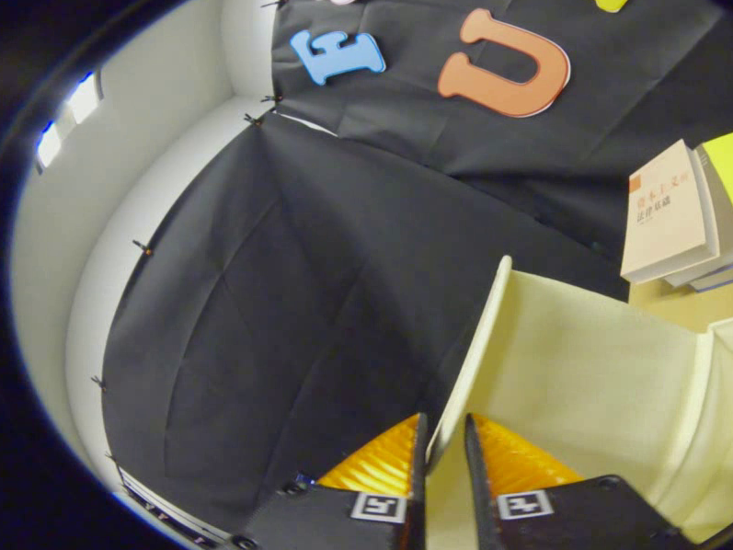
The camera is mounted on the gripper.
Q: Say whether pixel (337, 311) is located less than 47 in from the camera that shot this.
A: yes
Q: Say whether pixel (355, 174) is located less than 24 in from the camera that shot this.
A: no
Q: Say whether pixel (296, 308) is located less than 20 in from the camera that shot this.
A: no
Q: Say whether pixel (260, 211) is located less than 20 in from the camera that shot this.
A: no
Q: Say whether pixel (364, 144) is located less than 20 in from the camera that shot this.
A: no
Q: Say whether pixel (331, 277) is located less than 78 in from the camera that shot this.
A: yes
